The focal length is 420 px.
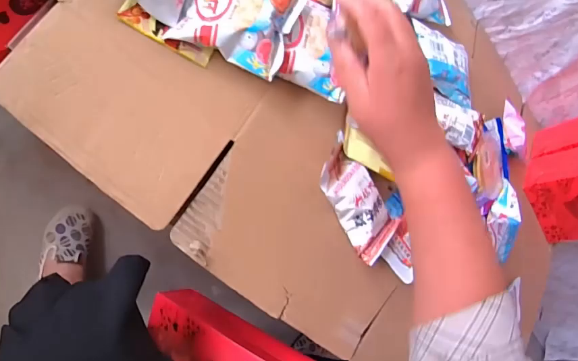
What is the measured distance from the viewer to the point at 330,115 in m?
0.466

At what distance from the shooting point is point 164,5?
14.26 inches

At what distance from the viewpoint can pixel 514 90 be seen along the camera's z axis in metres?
0.796

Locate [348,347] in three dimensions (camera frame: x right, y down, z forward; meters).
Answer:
(0.083, 0.201, 0.476)

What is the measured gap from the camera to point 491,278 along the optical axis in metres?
0.327

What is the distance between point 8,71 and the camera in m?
0.306

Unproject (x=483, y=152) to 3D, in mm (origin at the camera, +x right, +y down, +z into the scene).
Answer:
(306, -30, 593)

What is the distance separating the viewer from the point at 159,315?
0.590 metres

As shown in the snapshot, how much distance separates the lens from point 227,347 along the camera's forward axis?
1.718ft

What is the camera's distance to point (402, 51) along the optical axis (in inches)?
12.16

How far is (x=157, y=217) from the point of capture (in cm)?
37.4
